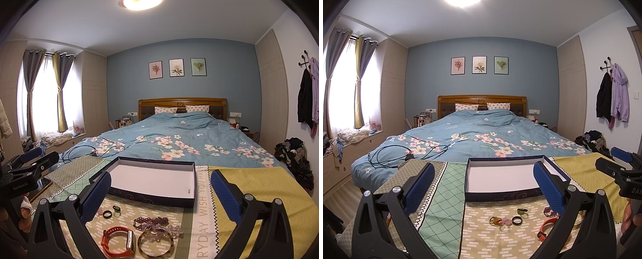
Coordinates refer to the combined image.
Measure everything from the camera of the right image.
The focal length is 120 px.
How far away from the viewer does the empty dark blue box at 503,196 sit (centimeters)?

~25.5 cm

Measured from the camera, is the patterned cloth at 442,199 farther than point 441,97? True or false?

false

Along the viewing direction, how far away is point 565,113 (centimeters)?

~221.1 cm

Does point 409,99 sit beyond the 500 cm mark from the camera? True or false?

false

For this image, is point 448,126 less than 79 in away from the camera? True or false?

true

